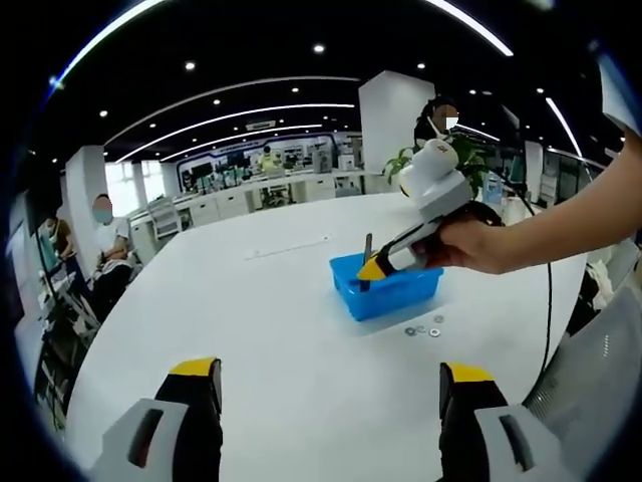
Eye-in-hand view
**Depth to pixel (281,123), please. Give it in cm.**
426.9 centimeters.

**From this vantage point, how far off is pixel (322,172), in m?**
3.097 meters.

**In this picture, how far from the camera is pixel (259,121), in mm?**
4093 millimeters.

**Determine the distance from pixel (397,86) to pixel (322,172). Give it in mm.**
1785 millimeters.

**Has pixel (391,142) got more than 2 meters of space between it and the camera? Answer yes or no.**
Yes.

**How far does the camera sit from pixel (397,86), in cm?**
212.8 centimeters.

